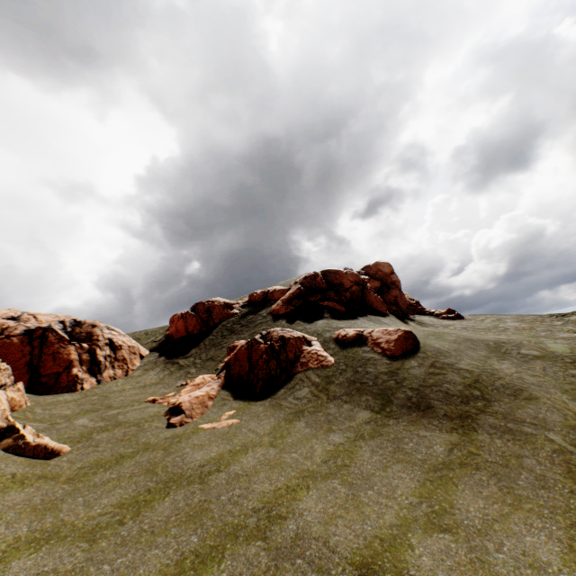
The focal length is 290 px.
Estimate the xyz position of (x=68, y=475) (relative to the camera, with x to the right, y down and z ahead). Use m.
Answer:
(-7.53, 6.45, 9.90)

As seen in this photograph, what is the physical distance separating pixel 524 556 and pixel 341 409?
7700 millimetres

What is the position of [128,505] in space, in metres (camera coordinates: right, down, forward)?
(-4.69, 6.38, 8.45)

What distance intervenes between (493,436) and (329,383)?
7223 millimetres

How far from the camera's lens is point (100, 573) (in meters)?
6.31

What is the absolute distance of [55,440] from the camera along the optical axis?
12.4 meters

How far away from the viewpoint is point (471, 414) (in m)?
11.4

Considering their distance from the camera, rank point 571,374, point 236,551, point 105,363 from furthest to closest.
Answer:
point 105,363
point 571,374
point 236,551

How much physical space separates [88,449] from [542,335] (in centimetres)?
3369

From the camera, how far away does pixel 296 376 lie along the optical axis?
16797mm

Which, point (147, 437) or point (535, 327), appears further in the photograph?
point (535, 327)

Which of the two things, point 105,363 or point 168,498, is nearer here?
point 168,498

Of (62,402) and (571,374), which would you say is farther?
(62,402)

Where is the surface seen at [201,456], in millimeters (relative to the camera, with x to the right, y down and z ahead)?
(-3263, 6340, 10820)

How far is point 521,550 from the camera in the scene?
6.30 m

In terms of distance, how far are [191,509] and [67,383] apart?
1656cm

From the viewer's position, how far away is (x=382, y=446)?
1063cm

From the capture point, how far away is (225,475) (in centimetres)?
959

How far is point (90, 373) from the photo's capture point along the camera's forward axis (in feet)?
68.7

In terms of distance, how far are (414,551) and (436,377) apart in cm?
892

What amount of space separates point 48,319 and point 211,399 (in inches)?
2012

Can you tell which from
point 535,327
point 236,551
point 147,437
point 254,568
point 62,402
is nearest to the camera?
point 254,568

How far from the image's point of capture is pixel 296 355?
59.8 feet
